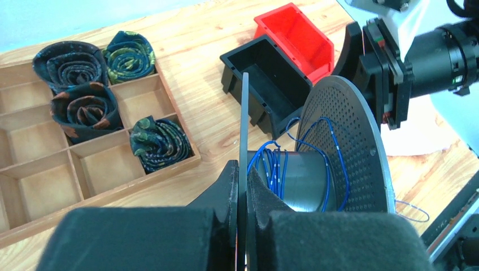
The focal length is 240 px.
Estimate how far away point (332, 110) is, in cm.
16.2
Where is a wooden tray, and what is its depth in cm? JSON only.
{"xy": [62, 176], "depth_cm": 37.6}
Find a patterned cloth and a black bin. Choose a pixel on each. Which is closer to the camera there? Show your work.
Patterned cloth: at (129, 53), depth ≈ 44.7 cm
Black bin: at (280, 84), depth ≈ 53.0 cm
Depths: 44.7 < 53.0
Closer: patterned cloth
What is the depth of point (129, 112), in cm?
44.1
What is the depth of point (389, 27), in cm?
19.7
